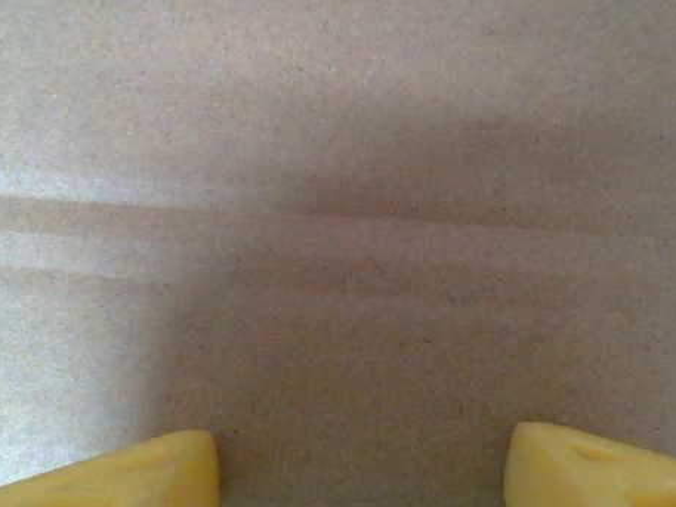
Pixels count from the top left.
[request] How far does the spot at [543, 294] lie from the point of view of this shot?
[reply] Around 0.089 m.
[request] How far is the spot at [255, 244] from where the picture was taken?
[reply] Around 0.093 m.
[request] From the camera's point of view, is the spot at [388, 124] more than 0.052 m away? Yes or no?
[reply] Yes.
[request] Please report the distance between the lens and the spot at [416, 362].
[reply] Around 0.092 m.
